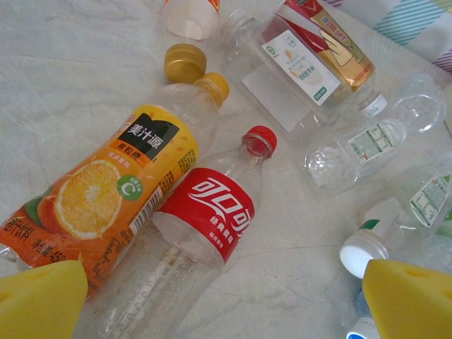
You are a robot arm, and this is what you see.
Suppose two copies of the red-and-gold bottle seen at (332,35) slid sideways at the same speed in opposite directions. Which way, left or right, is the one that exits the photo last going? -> left
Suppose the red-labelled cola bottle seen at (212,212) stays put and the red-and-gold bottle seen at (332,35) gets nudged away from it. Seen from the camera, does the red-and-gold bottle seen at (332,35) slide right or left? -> right
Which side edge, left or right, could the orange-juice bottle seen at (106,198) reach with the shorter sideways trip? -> left
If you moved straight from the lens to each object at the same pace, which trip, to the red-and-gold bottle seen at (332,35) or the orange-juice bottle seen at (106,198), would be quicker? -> the orange-juice bottle
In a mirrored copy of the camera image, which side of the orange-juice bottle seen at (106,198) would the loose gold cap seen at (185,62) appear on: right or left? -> left
